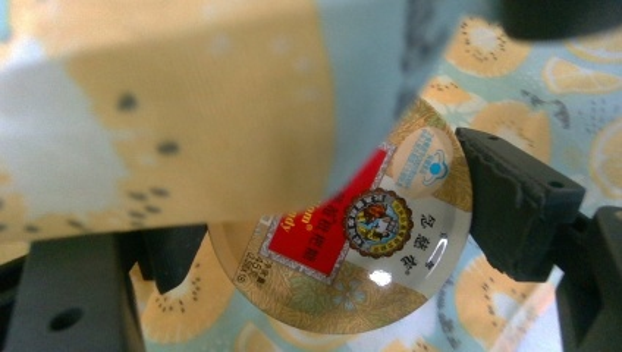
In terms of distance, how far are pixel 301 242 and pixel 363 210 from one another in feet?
0.054

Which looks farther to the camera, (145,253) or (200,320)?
(200,320)

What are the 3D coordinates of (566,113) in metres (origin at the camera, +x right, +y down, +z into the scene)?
(0.128, -0.031, 0.159)

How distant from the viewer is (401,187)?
7.6 cm

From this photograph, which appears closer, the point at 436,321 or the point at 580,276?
the point at 580,276

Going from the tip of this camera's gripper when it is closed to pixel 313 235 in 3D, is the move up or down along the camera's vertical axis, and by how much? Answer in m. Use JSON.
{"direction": "down", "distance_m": 0.019}

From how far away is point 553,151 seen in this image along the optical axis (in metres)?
0.156

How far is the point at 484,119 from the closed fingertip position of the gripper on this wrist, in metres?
0.103

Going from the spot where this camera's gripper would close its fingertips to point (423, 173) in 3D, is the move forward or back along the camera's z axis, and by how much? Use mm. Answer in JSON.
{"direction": "back", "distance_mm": 32}

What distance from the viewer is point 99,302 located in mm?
48

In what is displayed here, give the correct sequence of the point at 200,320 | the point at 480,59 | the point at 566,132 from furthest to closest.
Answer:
1. the point at 480,59
2. the point at 566,132
3. the point at 200,320

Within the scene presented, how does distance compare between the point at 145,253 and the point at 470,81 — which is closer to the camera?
the point at 145,253

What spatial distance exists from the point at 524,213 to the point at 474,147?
0.023m

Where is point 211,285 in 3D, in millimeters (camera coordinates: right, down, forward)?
(-41, 44, 130)

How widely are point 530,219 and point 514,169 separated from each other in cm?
1.2

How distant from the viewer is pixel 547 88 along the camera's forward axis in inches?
6.48

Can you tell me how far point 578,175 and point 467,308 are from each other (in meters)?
0.087

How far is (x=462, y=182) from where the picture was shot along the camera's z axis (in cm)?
7.7

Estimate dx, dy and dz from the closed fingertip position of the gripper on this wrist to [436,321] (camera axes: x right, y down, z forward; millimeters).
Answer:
(48, 66, 25)

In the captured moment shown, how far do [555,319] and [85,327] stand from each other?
0.171 meters

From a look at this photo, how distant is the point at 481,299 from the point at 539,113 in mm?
98

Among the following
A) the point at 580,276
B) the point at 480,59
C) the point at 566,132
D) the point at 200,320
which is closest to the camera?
the point at 580,276

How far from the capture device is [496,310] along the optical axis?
13.6 cm

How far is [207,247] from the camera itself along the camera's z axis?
13.4 centimetres

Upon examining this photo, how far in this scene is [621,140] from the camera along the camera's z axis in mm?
150

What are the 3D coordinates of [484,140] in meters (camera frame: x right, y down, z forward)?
(0.048, -0.010, 0.088)

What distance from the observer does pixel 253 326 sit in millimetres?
125
